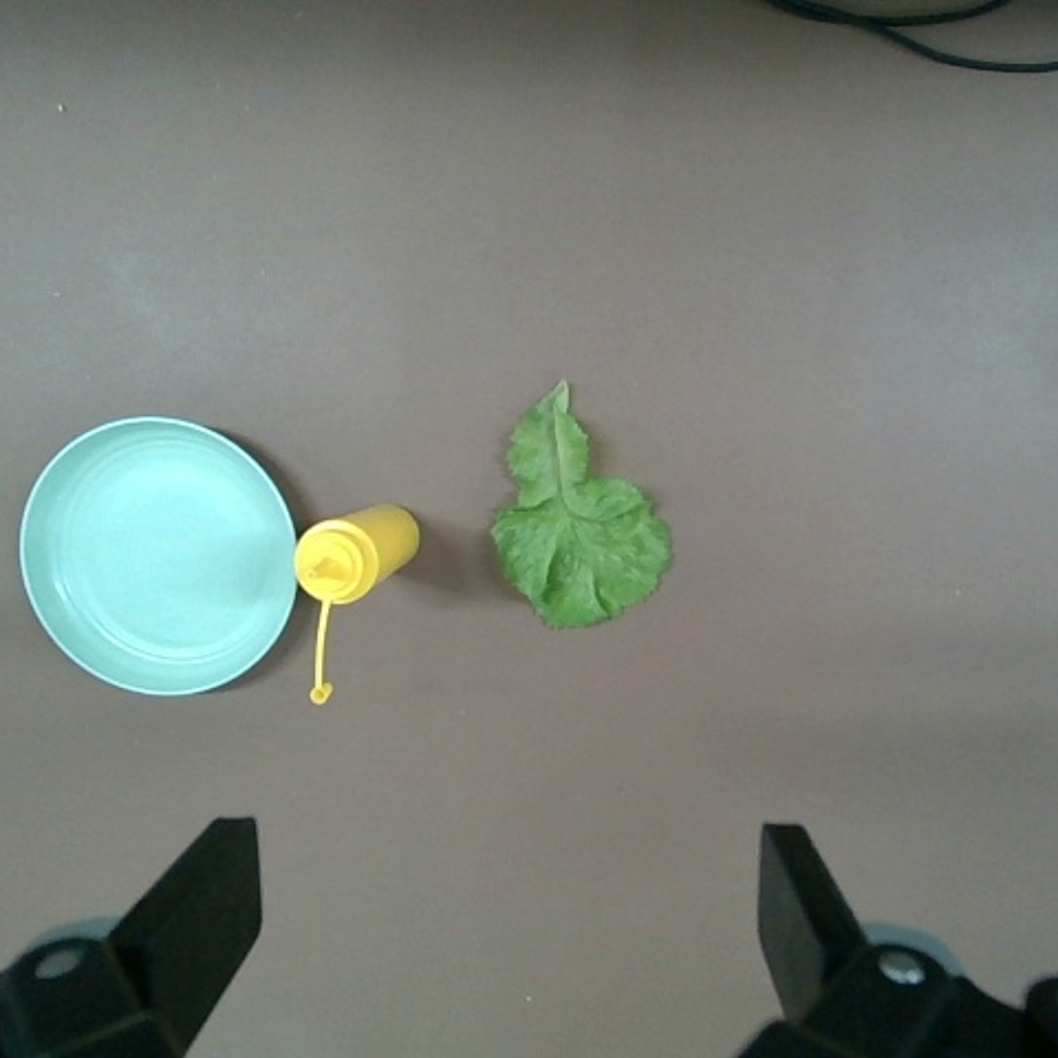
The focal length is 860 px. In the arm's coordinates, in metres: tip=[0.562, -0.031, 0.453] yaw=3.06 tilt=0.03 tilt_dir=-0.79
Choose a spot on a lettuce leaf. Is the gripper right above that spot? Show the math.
Lettuce leaf: pixel (585, 549)
Going straight down, the gripper lands at: (569, 558)
Error right in the picture ≈ 0.011 m
Error up in the picture ≈ 0.006 m
Picture right, in the arm's axes = (cos(yaw), sin(yaw)) = (cos(3.06), sin(3.06)) = (-0.997, 0.082)
Picture up, in the arm's axes = (-sin(yaw), cos(yaw)) = (-0.082, -0.997)
Move = error right * picture right + error up * picture up = 0.011 * (-0.997, 0.082) + 0.006 * (-0.082, -0.997) = (-0.011, -0.005) m
New position = tip + move = (0.562, -0.031) + (-0.011, -0.005) = (0.551, -0.036) m
Length of the move = sqrt((-0.011)^2 + (-0.005)^2) = 0.012 m
Lined up (within 0.02 m)? 0.012 < 0.02, so yes
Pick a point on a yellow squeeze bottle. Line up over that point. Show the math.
Yellow squeeze bottle: pixel (344, 556)
Going straight down, the gripper lands at: (569, 558)
Error right in the picture ≈ -0.119 m
Error up in the picture ≈ 0.020 m
Picture right, in the arm's axes = (cos(yaw), sin(yaw)) = (cos(3.06), sin(3.06)) = (-0.997, 0.082)
Picture up, in the arm's axes = (-sin(yaw), cos(yaw)) = (-0.082, -0.997)
Move = error right * picture right + error up * picture up = -0.119 * (-0.997, 0.082) + 0.020 * (-0.082, -0.997) = (0.117, -0.030) m
New position = tip + move = (0.562, -0.031) + (0.117, -0.030) = (0.679, -0.061) m
Length of the move = sqrt(0.117^2 + (-0.030)^2) = 0.121 m
Lined up before moving (within 0.02 m)? 0.121 >= 0.02, so no
